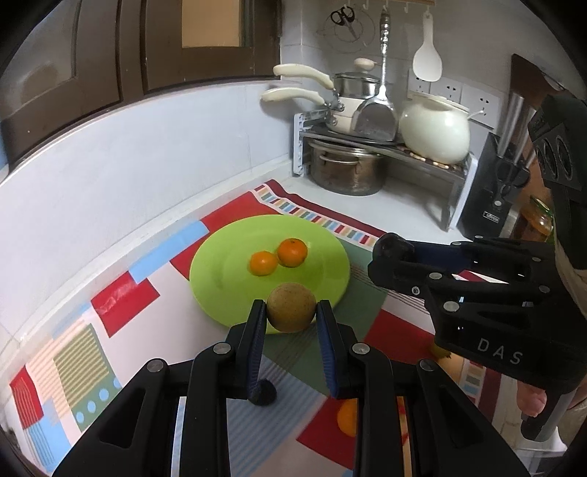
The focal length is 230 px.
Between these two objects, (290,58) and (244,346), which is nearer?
(244,346)

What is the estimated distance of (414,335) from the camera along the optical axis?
0.770 feet

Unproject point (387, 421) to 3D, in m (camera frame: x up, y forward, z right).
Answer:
(-0.045, 0.042, 0.025)

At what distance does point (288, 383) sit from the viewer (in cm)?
20.1

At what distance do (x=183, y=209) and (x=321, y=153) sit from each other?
30.4 centimetres

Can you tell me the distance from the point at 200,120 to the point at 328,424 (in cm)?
44.9

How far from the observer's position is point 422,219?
1.399ft

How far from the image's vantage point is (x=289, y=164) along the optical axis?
537 mm

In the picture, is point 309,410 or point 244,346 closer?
point 244,346

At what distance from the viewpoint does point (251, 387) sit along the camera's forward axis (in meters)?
0.070

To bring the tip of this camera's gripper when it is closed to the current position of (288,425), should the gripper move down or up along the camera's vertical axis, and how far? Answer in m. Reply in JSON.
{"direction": "down", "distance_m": 0.133}

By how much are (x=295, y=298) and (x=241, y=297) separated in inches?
7.11

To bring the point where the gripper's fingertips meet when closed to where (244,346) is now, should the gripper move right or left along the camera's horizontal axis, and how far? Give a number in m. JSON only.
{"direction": "left", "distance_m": 0.018}

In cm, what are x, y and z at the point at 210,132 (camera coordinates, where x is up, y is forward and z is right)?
(20.3, 33.8, -14.0)

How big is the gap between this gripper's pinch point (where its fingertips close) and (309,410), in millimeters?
133

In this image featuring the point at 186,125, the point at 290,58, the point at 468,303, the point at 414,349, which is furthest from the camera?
the point at 290,58

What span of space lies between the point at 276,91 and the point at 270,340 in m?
0.424

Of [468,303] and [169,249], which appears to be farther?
[169,249]

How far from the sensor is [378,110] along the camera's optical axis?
0.359 m

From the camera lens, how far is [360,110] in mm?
371

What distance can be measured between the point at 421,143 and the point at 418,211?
0.551 feet

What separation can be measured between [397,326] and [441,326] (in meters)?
0.201

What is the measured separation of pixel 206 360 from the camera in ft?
0.224

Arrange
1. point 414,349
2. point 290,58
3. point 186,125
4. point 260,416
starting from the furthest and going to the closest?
1. point 290,58
2. point 186,125
3. point 414,349
4. point 260,416

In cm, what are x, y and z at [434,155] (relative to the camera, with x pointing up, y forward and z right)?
(17.4, 33.4, 26.9)

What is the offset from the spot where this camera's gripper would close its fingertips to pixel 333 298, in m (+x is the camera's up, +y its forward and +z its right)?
(-0.025, 0.130, 0.051)

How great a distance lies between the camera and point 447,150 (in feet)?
1.021
